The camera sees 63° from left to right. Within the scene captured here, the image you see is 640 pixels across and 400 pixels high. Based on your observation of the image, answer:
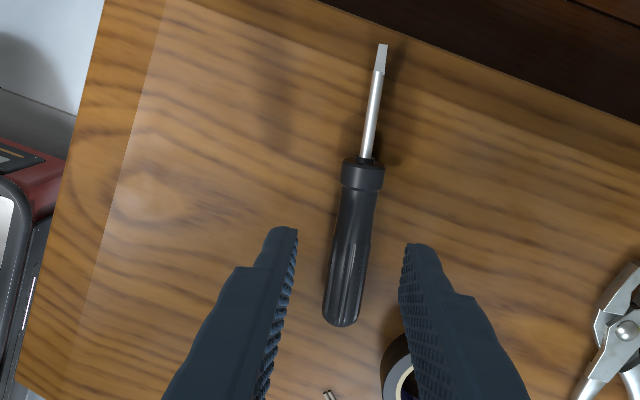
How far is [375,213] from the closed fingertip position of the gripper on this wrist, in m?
0.043

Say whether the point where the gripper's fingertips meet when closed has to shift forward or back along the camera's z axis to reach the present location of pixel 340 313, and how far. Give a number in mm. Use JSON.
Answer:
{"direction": "forward", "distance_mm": 32}

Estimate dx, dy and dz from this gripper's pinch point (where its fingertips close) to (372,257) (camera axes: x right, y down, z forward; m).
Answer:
(0.014, 0.002, 0.042)

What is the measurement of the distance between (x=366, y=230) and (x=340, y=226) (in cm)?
1.2

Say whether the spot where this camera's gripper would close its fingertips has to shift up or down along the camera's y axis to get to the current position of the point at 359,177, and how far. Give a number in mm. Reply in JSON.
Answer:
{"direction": "up", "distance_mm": 35}

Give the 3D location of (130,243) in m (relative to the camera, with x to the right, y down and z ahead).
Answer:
(-0.092, 0.021, 0.253)

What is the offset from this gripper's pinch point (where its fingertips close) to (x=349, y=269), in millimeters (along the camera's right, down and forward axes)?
(2, 6, 26)

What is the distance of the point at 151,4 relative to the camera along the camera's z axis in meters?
0.226

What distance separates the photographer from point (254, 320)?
0.419 ft

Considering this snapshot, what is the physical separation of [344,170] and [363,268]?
0.046m

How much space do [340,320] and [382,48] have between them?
0.399ft

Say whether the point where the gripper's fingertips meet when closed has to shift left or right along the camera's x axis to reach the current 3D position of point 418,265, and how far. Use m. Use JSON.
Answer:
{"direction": "right", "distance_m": 0.023}

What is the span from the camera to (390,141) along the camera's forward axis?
234 millimetres

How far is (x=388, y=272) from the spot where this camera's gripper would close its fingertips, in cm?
5.0

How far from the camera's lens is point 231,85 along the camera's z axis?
23.1cm

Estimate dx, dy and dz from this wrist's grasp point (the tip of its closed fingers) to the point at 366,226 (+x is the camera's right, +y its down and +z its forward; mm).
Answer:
(9, -14, 22)

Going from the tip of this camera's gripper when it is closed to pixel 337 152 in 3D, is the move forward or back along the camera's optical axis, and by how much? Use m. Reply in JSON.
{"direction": "forward", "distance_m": 0.030}

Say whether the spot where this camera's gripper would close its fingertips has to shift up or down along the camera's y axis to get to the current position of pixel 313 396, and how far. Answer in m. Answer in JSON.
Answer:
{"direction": "down", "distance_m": 0.077}

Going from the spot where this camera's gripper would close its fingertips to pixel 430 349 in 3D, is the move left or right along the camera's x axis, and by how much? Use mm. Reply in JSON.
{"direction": "right", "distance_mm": 18}

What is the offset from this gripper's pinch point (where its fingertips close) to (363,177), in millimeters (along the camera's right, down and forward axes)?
(7, -35, 13)
